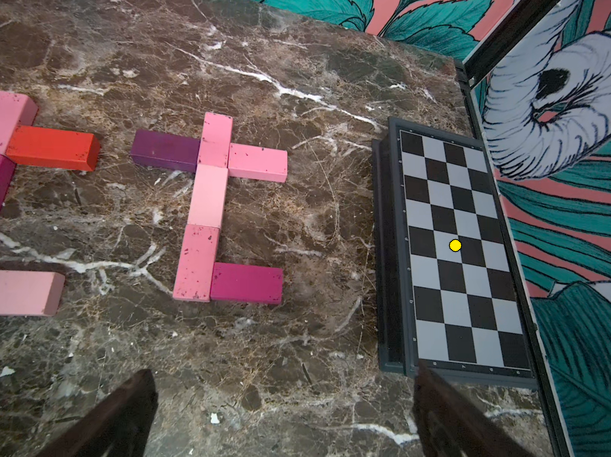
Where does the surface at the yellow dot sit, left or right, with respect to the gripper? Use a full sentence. To reach the surface at the yellow dot, the hand has to go right.
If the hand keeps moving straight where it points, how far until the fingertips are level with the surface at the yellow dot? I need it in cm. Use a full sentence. Moving straight along its axis, the tool tip reaches the level of the surface at the yellow dot after 16.1 cm.
